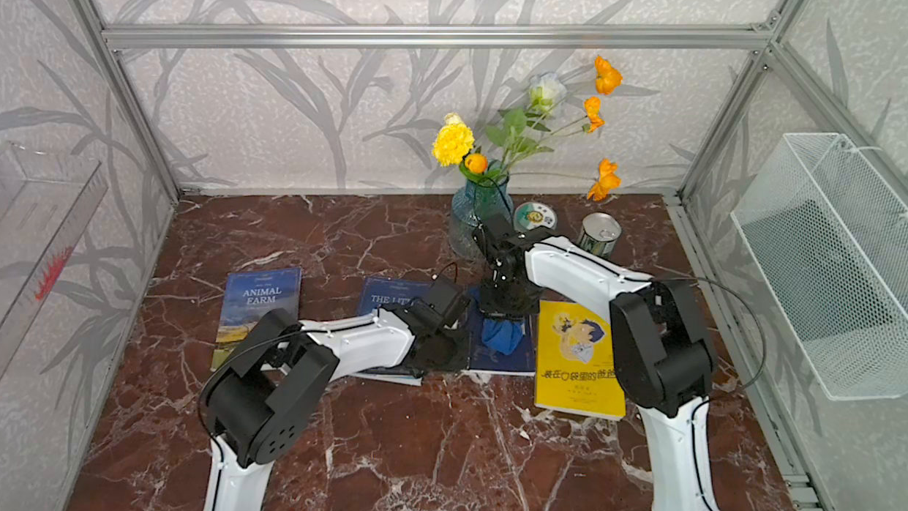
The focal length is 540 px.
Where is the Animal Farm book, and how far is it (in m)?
(255, 292), 1.049 m
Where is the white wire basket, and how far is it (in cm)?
(892, 327), 61.2 cm
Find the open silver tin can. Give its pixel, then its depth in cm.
(600, 228), 109.4 cm
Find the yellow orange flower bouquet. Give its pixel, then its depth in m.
(515, 132), 0.946 m
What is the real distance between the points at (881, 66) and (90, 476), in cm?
133.9
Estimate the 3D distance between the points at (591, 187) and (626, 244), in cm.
26.6
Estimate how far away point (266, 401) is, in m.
0.523
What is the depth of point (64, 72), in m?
0.892
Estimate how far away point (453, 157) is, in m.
0.893
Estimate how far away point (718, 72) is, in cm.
104.8
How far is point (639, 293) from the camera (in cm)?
60.1
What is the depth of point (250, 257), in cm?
112.1
